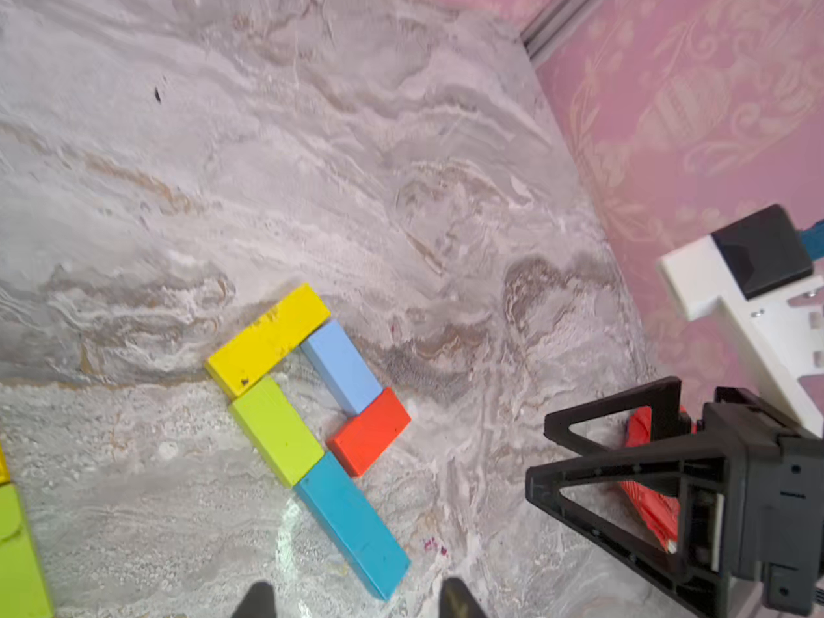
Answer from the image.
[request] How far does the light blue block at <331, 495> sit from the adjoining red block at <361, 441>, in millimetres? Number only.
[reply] 40
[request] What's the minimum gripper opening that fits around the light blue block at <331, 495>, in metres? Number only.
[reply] 0.032
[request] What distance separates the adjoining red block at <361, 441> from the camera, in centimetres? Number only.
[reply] 29.7
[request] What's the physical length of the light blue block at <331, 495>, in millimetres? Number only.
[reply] 89
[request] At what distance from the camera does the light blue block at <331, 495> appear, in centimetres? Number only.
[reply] 27.5
